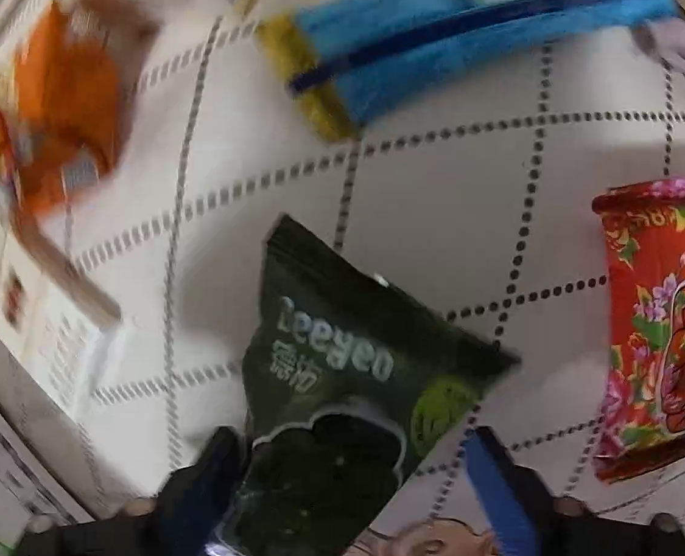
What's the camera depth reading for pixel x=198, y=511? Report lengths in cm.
7.2

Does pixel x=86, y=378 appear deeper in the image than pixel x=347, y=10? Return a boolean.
true

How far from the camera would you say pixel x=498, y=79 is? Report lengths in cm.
9.2

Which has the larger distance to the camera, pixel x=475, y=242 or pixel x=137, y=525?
pixel x=475, y=242

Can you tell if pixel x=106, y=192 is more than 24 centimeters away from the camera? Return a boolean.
false

